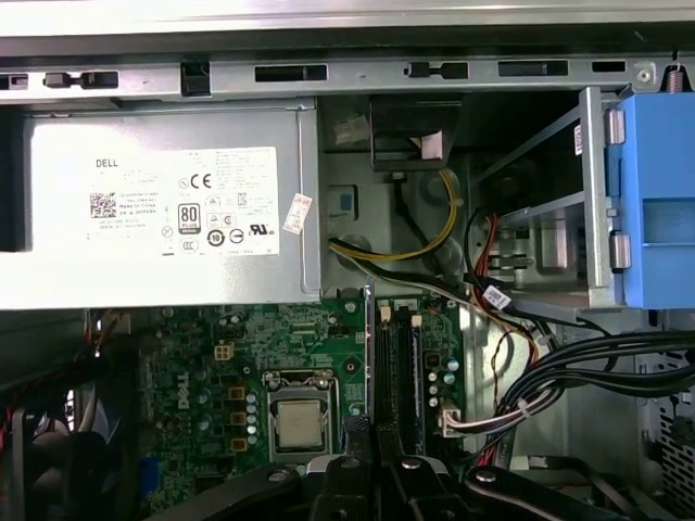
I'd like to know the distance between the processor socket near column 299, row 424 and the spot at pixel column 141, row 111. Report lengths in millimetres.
226mm

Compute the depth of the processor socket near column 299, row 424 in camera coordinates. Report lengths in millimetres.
304mm

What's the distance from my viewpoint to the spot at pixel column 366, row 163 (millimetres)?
322mm

